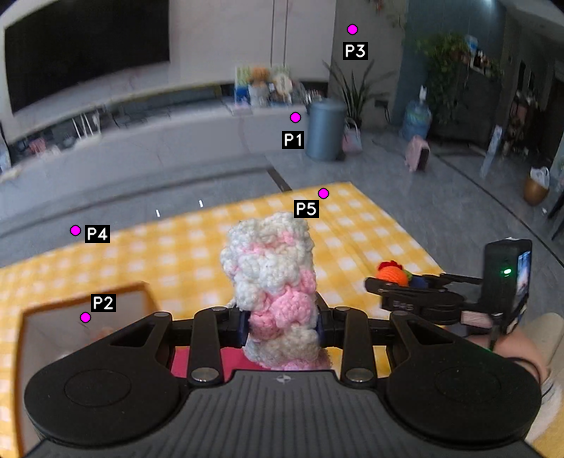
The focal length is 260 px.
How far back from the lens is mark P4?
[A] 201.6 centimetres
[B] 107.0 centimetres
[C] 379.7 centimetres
B
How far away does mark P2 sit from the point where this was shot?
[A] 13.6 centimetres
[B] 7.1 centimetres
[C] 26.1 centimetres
C
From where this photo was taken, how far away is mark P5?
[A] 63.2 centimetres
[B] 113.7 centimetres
A
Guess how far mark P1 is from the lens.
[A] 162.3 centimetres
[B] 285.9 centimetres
A
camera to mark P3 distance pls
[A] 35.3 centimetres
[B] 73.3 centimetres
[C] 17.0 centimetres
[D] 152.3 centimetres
D
